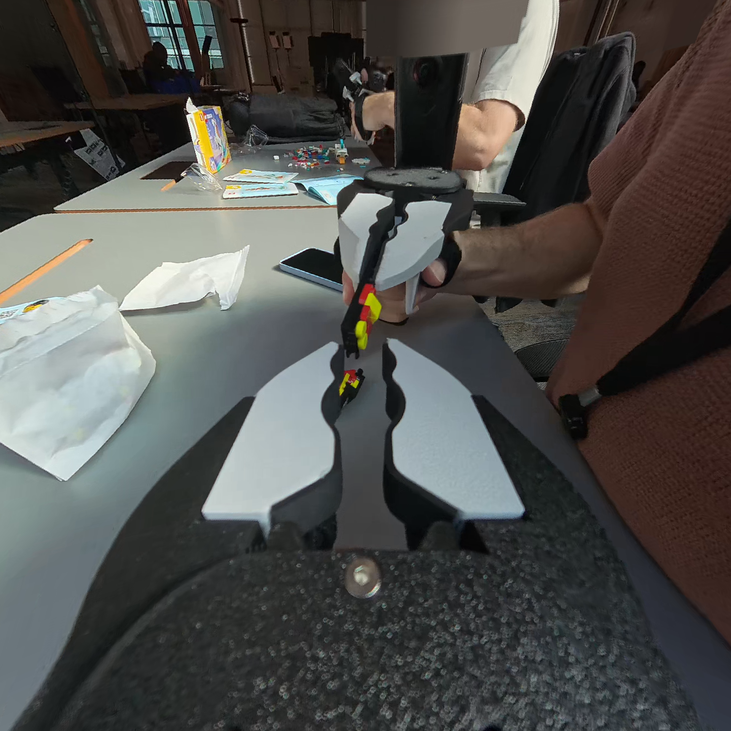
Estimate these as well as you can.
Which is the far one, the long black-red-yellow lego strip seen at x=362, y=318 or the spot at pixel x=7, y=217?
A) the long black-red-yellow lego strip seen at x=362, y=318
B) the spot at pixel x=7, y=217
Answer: B) the spot at pixel x=7, y=217
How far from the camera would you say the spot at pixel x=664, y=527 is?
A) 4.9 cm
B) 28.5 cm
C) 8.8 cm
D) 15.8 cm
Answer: D) 15.8 cm
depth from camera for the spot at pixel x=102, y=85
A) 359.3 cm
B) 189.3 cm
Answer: A) 359.3 cm
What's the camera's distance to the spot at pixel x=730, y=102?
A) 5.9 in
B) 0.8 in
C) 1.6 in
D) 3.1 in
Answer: A) 5.9 in
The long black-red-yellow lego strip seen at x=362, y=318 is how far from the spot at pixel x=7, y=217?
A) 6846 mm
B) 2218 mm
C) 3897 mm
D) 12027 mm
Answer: C) 3897 mm
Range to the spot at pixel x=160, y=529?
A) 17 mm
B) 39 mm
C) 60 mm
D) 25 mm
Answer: C) 60 mm
